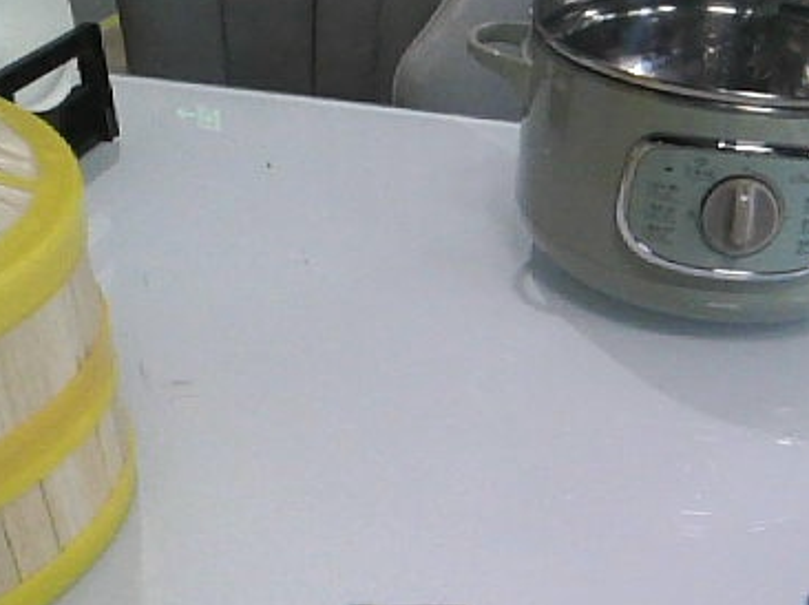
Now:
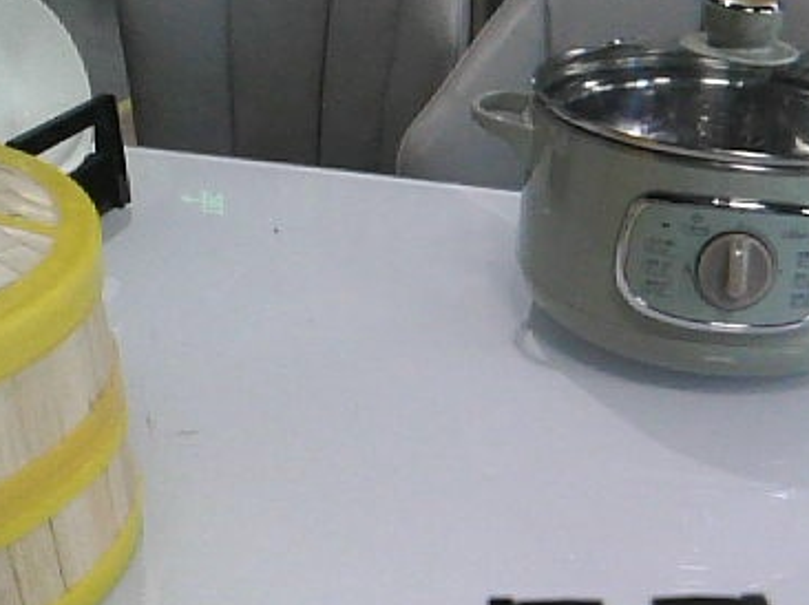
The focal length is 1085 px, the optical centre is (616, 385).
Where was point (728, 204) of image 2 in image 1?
[733, 147]
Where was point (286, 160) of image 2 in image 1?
[280, 82]
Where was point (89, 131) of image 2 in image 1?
[73, 62]
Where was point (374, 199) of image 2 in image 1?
[370, 132]
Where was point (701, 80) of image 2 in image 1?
[707, 8]
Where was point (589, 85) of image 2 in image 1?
[589, 14]
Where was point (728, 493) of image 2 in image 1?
[730, 445]
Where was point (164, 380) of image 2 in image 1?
[157, 327]
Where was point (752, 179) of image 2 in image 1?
[758, 121]
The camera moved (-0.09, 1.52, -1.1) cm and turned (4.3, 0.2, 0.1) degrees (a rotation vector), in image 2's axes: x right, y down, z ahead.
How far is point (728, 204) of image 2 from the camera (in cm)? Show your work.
Same point in image 1: (733, 147)
Lens distortion: small
Corrected for the turn = (733, 147) rotated by (-4.3, -0.2, -0.1) degrees = (727, 231)
Shift in y = 231 − 204 = 27 px
Pixels from centre = 231 − 385 = -154 px
Depth = (focal length × move down − pixels from centre × move ahead) / shift = (1085 × 1.52 − (-154) × (-1.1)) / 27 = (1649.2 − 169.4) / 27 = 1479.8 / 27 = 54.8 cm
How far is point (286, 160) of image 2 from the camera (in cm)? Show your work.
Same point in image 1: (280, 82)
Lens distortion: small
Corrected for the turn = (280, 82) rotated by (-4.3, -0.2, -0.1) degrees = (281, 168)
Shift in y = 168 − 160 = 8 px, too small to triangulate
Estimated depth ≈ 152.5 cm
